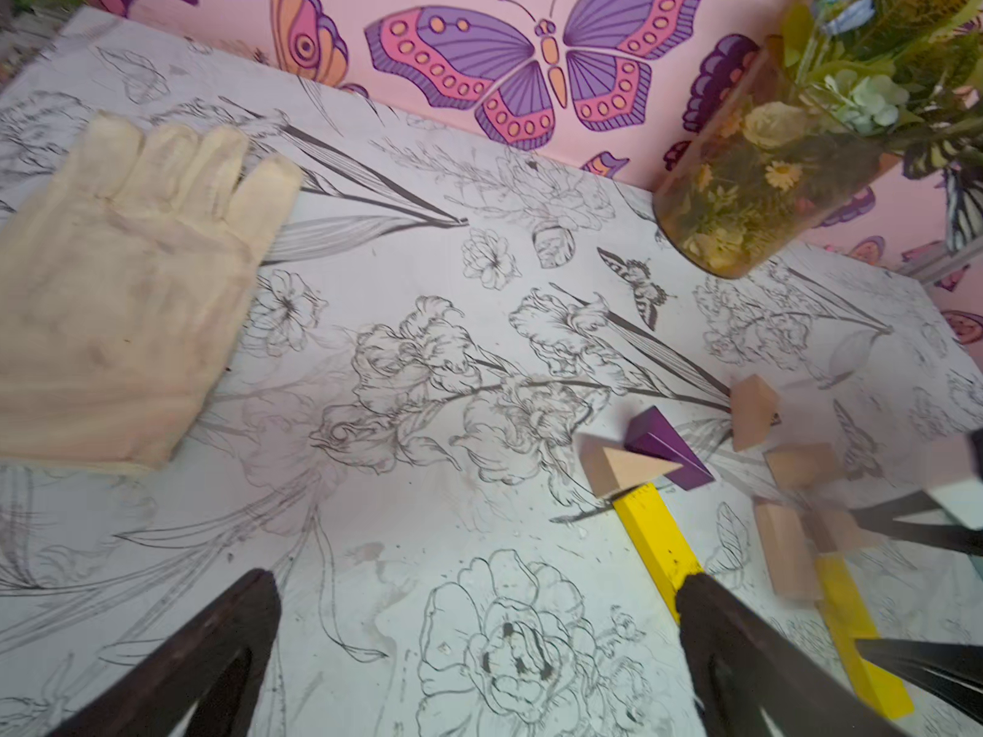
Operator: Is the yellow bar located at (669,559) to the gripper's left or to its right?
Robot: Right.
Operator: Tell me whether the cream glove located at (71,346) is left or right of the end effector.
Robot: Left.
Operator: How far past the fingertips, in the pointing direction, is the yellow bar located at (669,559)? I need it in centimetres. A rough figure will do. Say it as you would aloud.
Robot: Twelve centimetres.
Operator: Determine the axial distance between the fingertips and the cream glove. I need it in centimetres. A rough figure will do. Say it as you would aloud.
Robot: Fourteen centimetres.
